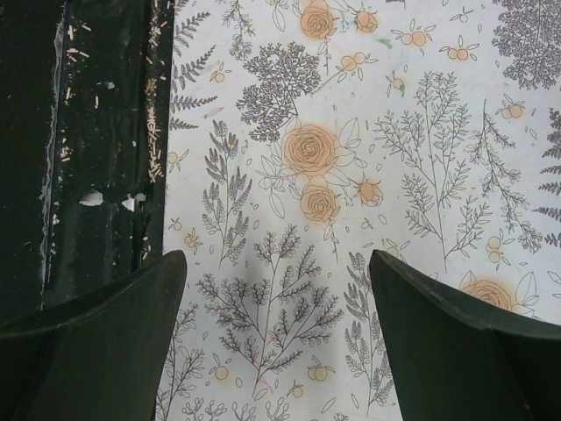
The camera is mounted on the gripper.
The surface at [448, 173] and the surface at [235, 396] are 224 mm apart.
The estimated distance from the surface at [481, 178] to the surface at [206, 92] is 220 mm.
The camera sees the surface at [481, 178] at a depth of 258 mm.
